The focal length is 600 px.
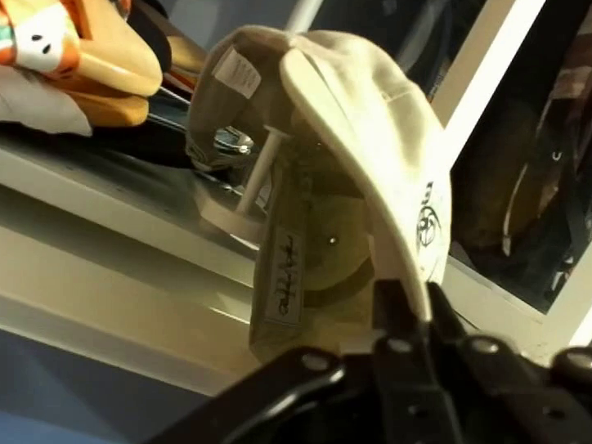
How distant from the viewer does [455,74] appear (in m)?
0.41

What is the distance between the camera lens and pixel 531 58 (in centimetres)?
69.3

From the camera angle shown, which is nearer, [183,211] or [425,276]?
[425,276]

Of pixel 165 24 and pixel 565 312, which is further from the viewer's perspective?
pixel 165 24

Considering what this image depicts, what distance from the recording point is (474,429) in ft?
0.36

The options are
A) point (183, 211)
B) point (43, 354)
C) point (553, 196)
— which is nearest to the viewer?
point (43, 354)

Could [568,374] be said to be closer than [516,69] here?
Yes

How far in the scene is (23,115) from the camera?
1.059 feet

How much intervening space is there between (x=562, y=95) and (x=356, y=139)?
55.6cm

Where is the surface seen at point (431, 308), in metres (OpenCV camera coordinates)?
(0.033, 0.021, 0.144)

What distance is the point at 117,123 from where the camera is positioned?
1.233 feet

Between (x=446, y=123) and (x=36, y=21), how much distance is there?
0.25m

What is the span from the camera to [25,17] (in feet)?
0.99

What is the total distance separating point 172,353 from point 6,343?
6.9 centimetres

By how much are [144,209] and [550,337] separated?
0.34 meters

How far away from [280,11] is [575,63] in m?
0.43

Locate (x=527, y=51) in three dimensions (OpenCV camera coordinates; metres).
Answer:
(0.269, -0.197, 0.703)

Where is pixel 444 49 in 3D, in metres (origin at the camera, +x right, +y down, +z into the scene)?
(0.149, -0.173, 0.610)

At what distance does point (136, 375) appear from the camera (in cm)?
25.6

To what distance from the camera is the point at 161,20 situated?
63.3 cm

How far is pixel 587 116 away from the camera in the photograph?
0.59 metres

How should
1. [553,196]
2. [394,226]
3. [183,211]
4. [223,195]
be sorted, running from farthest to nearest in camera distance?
[553,196]
[183,211]
[223,195]
[394,226]

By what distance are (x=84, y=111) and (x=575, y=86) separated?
492 mm
